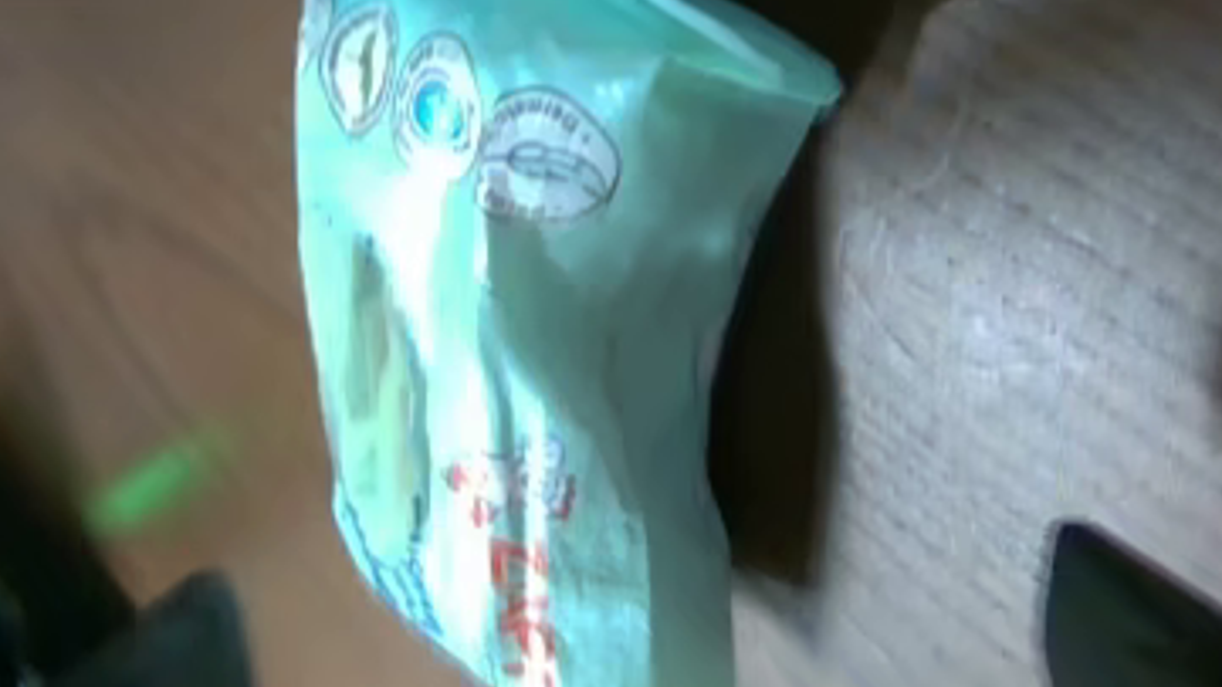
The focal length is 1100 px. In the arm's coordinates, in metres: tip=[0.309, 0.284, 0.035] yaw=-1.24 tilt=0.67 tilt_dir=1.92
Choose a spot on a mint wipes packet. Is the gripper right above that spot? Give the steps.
Mint wipes packet: at (560, 109)
Spot straight below the gripper: (871, 398)
Error right in the image ≈ -0.021 m
Error up in the image ≈ 0.039 m
Image right, in the arm's axes = (cos(yaw), sin(yaw)) = (cos(-1.24), sin(-1.24)) = (0.325, -0.946)
Image up, in the arm's axes = (-sin(yaw), cos(yaw)) = (0.946, 0.325)
Move = error right × image right + error up × image up = -0.021 × (0.325, -0.946) + 0.039 × (0.946, 0.325) = (0.030, 0.033) m
New position = tip + move = (0.309, 0.284) + (0.030, 0.033) = (0.339, 0.317) m
Distance to move = √(0.030² + 0.033²) = 0.045 m
Lined up (within 0.02 m)? 0.045 ≥ 0.02, so no
